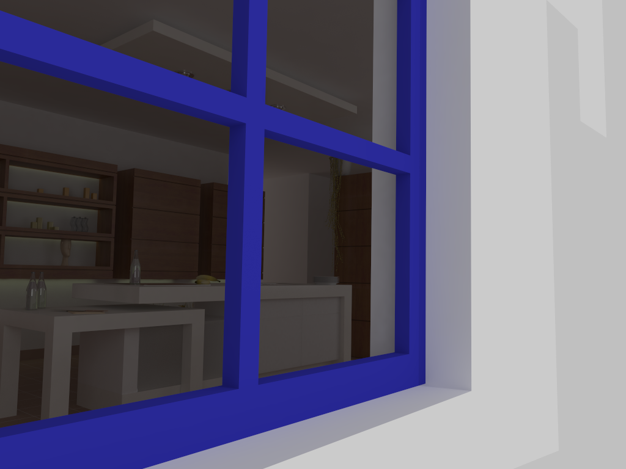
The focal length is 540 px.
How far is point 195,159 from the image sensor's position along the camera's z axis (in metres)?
6.96

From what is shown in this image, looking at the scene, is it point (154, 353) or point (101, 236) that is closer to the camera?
point (154, 353)

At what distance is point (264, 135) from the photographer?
689mm

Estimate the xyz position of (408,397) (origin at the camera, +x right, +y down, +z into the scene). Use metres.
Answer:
(0.15, 0.25, 0.84)

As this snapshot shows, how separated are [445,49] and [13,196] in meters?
4.92

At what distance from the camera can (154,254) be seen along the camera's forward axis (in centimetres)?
602

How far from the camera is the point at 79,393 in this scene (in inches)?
141

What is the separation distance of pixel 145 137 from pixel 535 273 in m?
5.92

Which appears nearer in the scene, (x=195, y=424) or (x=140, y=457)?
(x=140, y=457)

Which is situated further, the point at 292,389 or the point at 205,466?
the point at 292,389

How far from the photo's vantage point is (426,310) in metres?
0.95

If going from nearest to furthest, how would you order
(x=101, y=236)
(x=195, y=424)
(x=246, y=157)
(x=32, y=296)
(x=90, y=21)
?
(x=195, y=424), (x=246, y=157), (x=32, y=296), (x=90, y=21), (x=101, y=236)

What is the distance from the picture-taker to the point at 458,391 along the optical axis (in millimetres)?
890

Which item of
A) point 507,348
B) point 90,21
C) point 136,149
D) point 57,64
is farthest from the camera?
point 136,149

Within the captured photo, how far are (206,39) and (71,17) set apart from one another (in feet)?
2.79

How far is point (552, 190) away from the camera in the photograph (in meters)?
1.27

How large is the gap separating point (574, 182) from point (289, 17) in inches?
97.1

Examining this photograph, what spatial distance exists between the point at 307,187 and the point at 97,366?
564cm

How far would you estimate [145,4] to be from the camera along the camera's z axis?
3.27 m

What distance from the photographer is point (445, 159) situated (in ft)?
3.12

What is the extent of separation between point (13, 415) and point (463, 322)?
3.29 metres

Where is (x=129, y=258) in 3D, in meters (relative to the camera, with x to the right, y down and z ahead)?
(-1.96, 0.26, 5.81)

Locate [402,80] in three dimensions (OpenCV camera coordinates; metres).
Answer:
(0.16, -0.27, 0.95)
